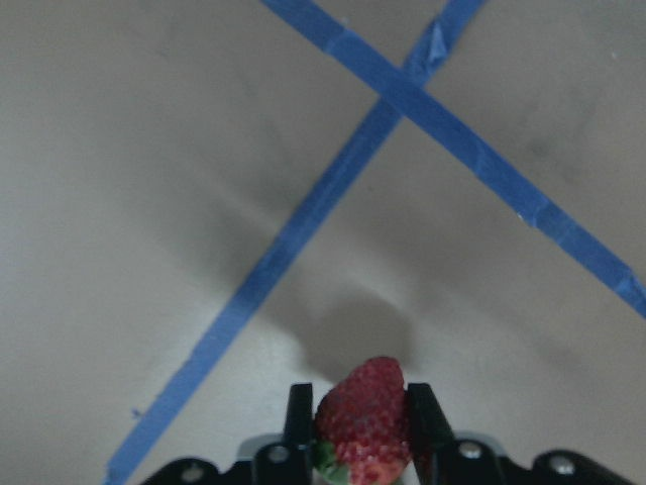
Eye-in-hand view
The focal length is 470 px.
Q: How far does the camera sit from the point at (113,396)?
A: Maybe 17 cm.
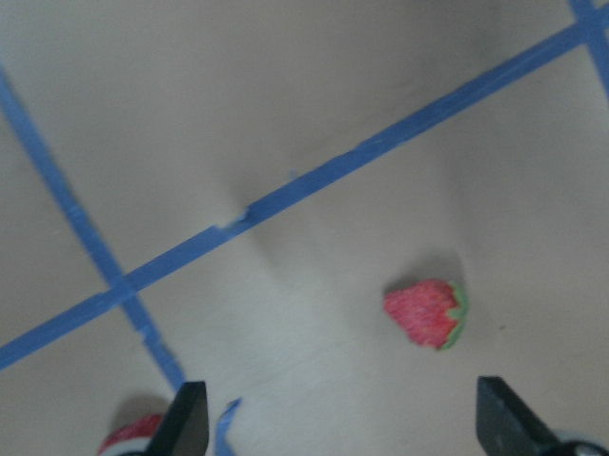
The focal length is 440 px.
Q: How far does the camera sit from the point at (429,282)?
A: Maybe 20 cm.
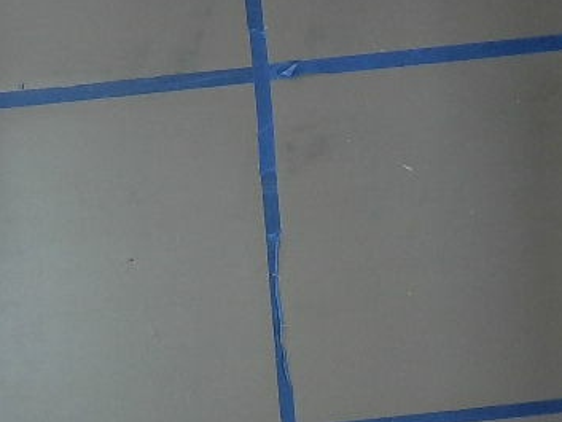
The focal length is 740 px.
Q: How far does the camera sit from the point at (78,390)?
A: Maybe 48 cm.
